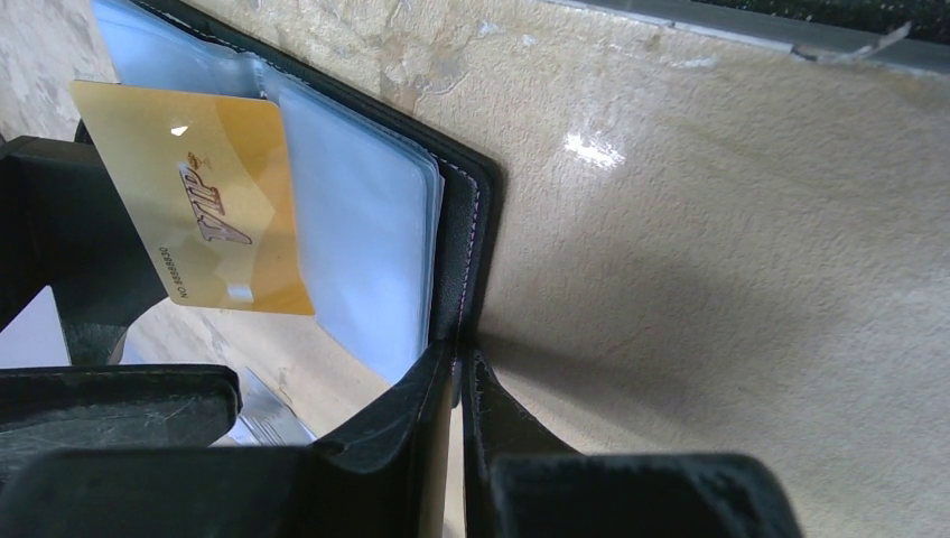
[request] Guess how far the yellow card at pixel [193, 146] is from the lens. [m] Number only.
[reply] 0.138
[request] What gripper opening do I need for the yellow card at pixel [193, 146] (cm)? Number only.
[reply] 5.3
